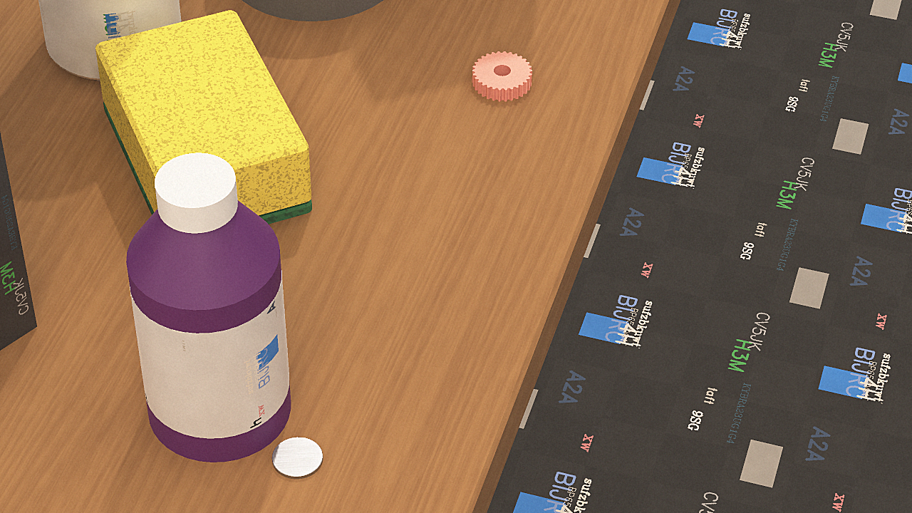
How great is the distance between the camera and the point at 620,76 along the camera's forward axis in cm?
106.0

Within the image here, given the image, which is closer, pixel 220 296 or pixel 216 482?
pixel 220 296

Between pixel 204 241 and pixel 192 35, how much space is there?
0.720 ft

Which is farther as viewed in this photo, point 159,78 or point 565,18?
point 565,18

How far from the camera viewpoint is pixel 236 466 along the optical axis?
0.888 meters

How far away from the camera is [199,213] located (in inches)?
31.93

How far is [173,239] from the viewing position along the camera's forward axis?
82.3 cm

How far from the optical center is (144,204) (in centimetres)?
99.6

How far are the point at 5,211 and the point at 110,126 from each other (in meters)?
0.152

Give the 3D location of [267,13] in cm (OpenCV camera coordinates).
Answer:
(-9.3, -12.0, 109.2)

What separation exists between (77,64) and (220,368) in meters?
0.253

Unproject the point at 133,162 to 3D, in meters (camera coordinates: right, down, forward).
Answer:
(-0.146, -0.042, 0.998)

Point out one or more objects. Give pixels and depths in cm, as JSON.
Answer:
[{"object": "sponge", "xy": [205, 111], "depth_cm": 97.9}, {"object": "coin", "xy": [297, 458], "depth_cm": 88.9}]

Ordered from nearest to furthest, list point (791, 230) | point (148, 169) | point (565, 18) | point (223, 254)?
point (223, 254)
point (148, 169)
point (565, 18)
point (791, 230)

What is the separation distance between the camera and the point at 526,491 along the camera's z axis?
68.38 inches

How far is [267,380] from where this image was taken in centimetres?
87.1

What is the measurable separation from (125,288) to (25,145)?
0.108 meters

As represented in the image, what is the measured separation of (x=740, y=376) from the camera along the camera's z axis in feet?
5.984
